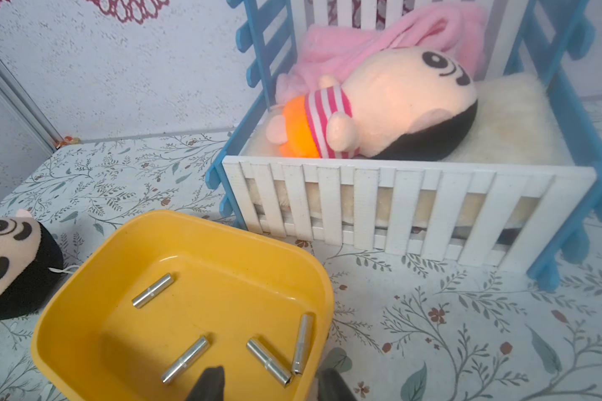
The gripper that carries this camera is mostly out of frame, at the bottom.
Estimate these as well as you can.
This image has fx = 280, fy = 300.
Please report the left/right offset of the toy crib at 570,191 from the gripper.
A: right: 0.195 m
B: left: 0.195 m
Answer: A
Measure how far the toy crib at 570,191 sits above or below the gripper's centerline in the wrist view.
A: down: 0.025 m
B: up: 0.025 m
Answer: B
what sideways move puts the gripper in line with the yellow box at 243,290?
A: left: 0.028 m
B: right: 0.028 m
Answer: A
